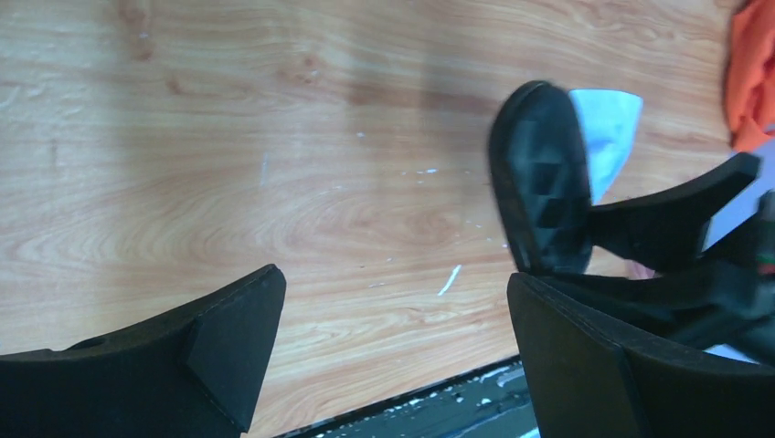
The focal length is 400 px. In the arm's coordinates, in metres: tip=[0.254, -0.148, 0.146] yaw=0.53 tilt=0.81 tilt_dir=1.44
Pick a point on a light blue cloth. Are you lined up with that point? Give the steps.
Light blue cloth: pixel (606, 107)
Going straight down, the gripper lands at: (284, 203)
Error right in the picture ≈ 0.344 m
Error up in the picture ≈ 0.069 m
Picture right, in the arm's axes = (cos(yaw), sin(yaw)) = (cos(0.53), sin(0.53)) = (0.863, 0.506)
Picture up, in the arm's axes = (-sin(yaw), cos(yaw)) = (-0.506, 0.863)
Move = error right × picture right + error up × picture up = 0.344 × (0.863, 0.506) + 0.069 × (-0.506, 0.863) = (0.262, 0.234) m
Target = tip + move = (0.254, -0.148) + (0.262, 0.234) = (0.516, 0.086) m
Distance to move = √(0.262² + 0.234²) = 0.351 m
Lined up (within 0.02 m)? 0.351 ≥ 0.02, so no
